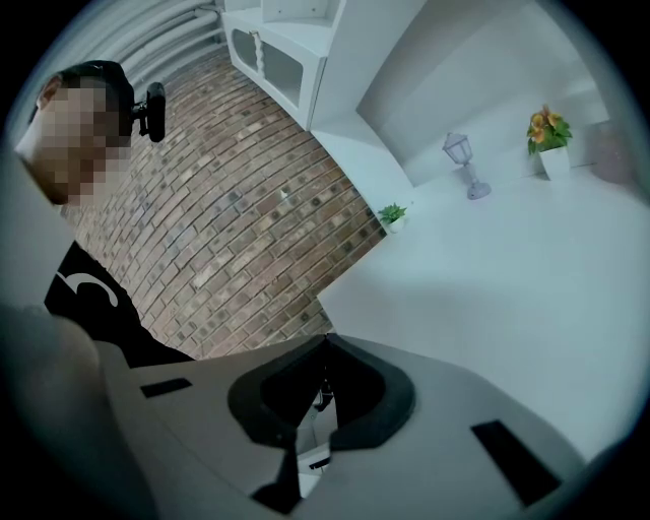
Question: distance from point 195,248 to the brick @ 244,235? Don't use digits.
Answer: Twenty-two centimetres.

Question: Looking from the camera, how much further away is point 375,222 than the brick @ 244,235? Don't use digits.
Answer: Thirteen centimetres.

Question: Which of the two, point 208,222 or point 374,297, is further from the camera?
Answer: Point 208,222.

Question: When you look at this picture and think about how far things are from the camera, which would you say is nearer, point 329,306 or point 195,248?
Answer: Point 329,306.

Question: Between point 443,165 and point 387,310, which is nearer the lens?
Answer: Point 387,310.

